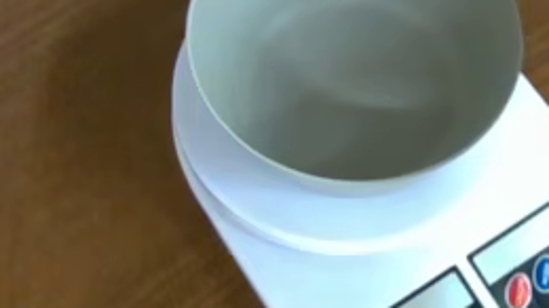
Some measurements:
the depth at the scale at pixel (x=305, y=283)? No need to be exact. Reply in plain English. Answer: The distance between the lens and the scale at pixel (x=305, y=283) is 275 mm.
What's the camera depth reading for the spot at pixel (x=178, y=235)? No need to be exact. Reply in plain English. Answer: The spot at pixel (x=178, y=235) sits 314 mm from the camera.
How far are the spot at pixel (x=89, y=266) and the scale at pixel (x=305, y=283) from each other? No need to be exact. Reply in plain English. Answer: The real-world distance between the spot at pixel (x=89, y=266) and the scale at pixel (x=305, y=283) is approximately 100 mm.
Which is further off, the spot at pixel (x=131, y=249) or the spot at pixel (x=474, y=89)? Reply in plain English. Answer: Between the spot at pixel (x=474, y=89) and the spot at pixel (x=131, y=249), the one that lies farther from the camera is the spot at pixel (x=131, y=249).
